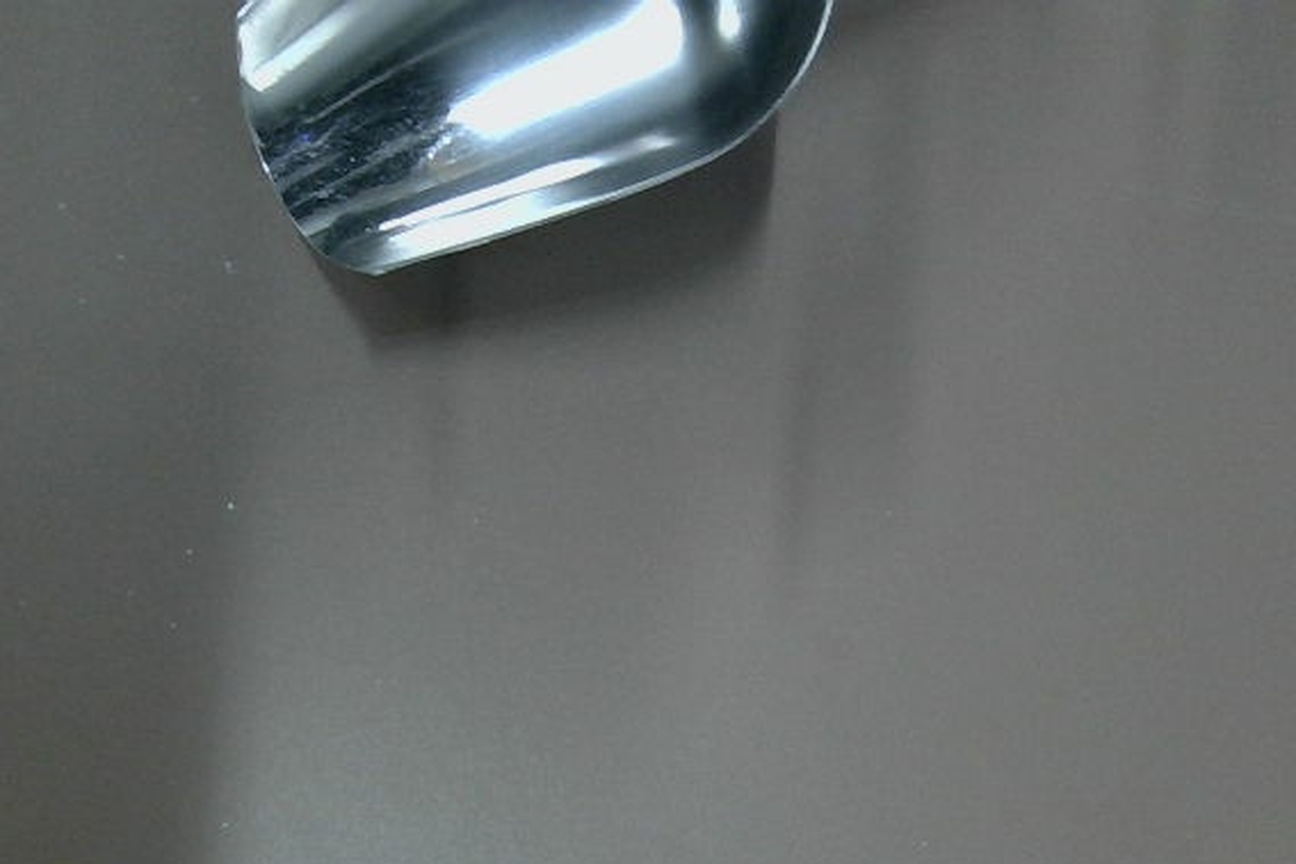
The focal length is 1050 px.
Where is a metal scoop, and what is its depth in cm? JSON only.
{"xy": [420, 126], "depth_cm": 26.3}
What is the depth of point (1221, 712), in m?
0.317
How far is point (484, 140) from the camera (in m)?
0.263
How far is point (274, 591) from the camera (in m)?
0.287
